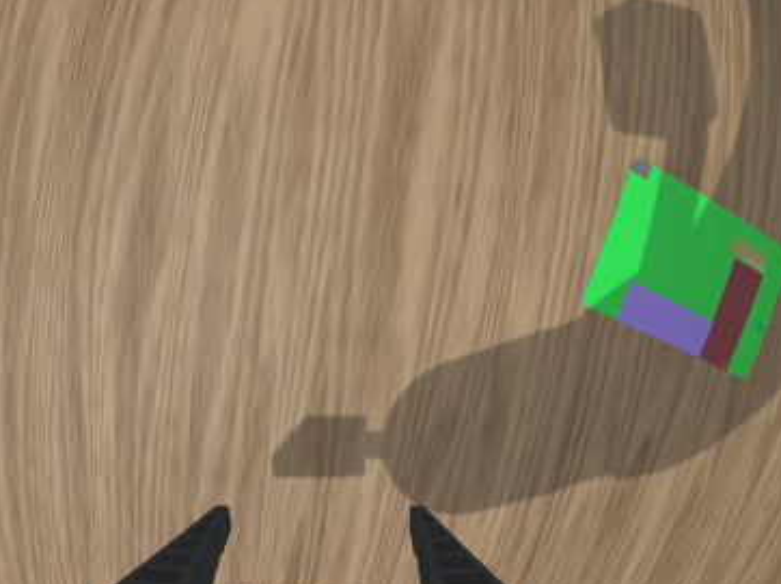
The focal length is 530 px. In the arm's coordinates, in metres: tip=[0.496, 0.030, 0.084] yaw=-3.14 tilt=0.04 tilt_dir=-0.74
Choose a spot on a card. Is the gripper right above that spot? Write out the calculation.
Card: pixel (687, 270)
Going straight down, the gripper lands at: (325, 478)
Gap right in the picture ~ 0.129 m
Gap up in the picture ~ 0.072 m
Picture right, in the arm's axes = (cos(yaw), sin(yaw)) = (cos(-3.14), sin(-3.14)) = (-1.000, -0.002)
Picture up, in the arm's axes = (-sin(yaw), cos(yaw)) = (0.002, -1.000)
Move = gap right * picture right + gap up * picture up = 0.129 * (-1.000, -0.002) + 0.072 * (0.002, -1.000) = (-0.129, -0.072) m
New position = tip + move = (0.496, 0.030) + (-0.129, -0.072) = (0.367, -0.042) m
Length of the move = sqrt((-0.129)**2 + (-0.072)**2) = 0.148 m
Lined up (within 0.02 m)? 0.148 >= 0.02, so no
